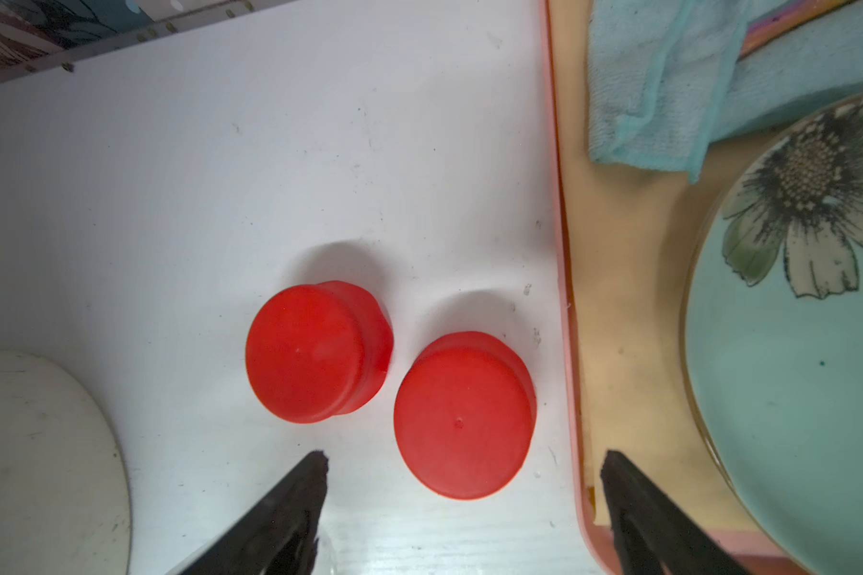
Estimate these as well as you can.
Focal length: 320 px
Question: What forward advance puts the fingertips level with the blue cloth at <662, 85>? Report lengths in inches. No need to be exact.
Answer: 4 in

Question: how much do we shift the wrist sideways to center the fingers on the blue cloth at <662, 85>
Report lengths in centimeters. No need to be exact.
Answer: right 9 cm

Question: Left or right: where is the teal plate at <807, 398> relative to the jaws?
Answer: right

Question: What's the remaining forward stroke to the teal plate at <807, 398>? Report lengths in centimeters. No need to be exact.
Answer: 4 cm

